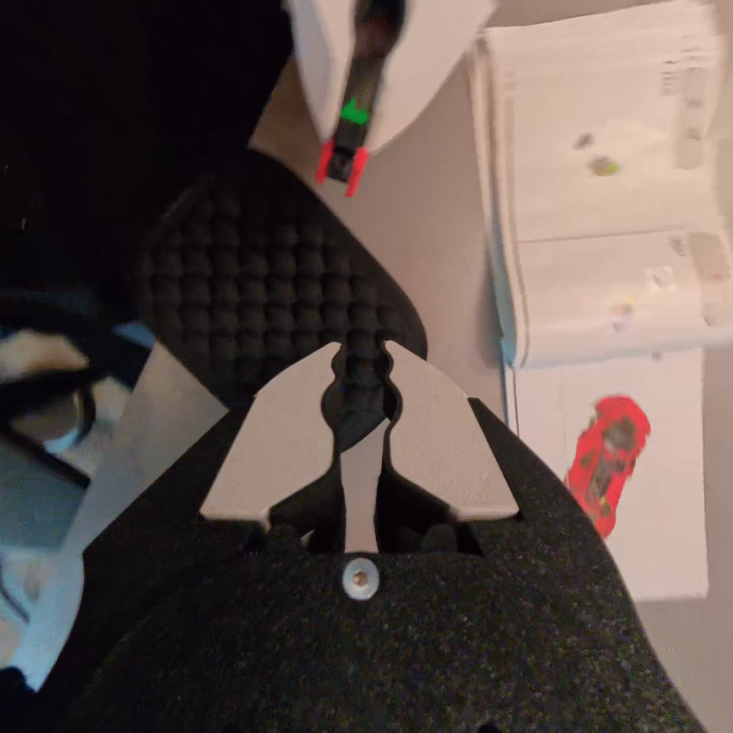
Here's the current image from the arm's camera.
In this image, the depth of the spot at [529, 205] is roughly 0.184 metres.
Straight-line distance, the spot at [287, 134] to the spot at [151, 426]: 0.202 metres.
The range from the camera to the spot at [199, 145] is 0.180 metres.
